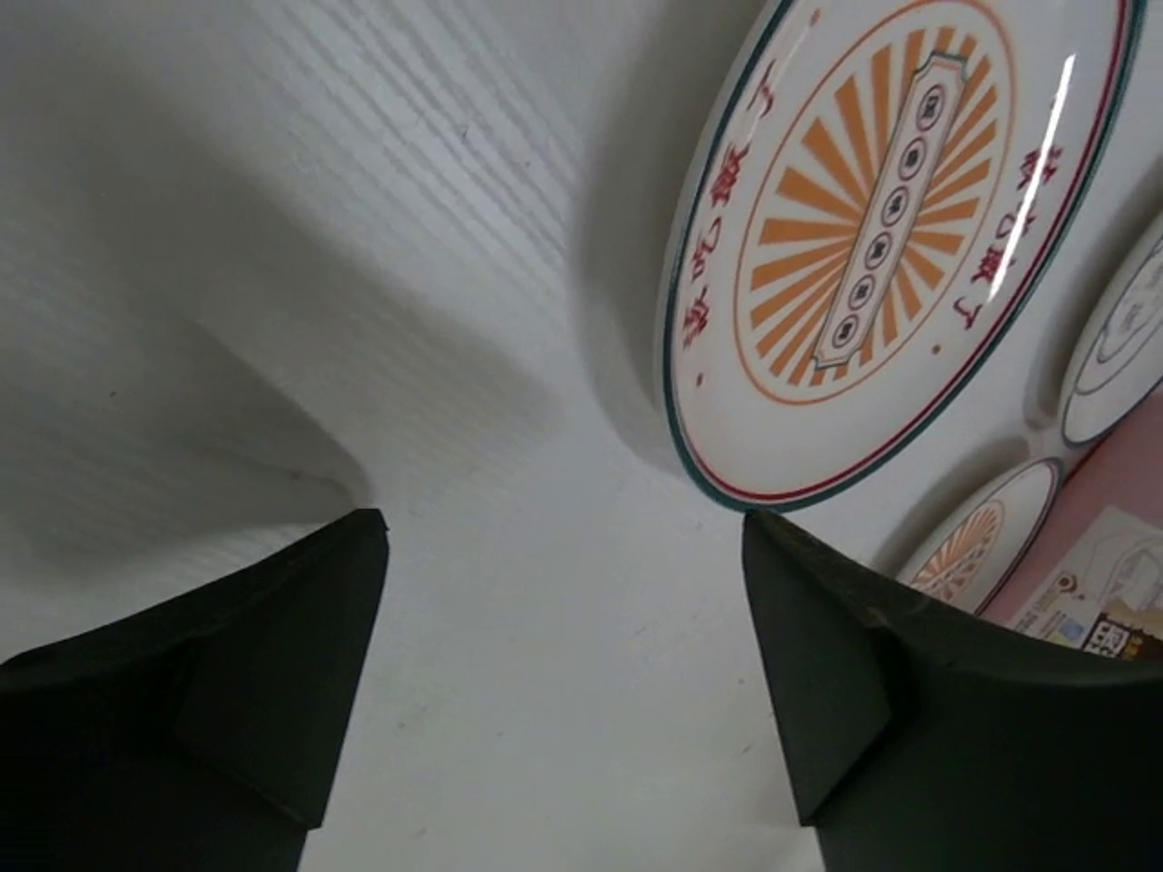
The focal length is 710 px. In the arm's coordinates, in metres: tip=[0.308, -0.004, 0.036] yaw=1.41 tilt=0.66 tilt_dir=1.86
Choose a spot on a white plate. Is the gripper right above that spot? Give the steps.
White plate: pixel (974, 549)
Going straight down, the gripper lands at: (497, 462)
Error right in the picture ≈ 0.316 m
Error up in the picture ≈ -0.206 m
Picture right, in the arm's axes = (cos(yaw), sin(yaw)) = (cos(1.41), sin(1.41)) = (0.160, 0.987)
Picture up, in the arm's axes = (-sin(yaw), cos(yaw)) = (-0.987, 0.160)
Move = error right × picture right + error up × picture up = 0.316 × (0.160, 0.987) + (-0.206) × (-0.987, 0.160) = (0.254, 0.279) m
Goal = tip + move = (0.308, -0.004) + (0.254, 0.279) = (0.562, 0.275) m
Length of the move = √(0.254² + 0.279²) = 0.377 m
Lined up (within 0.02 m)? 0.377 ≥ 0.02, so no
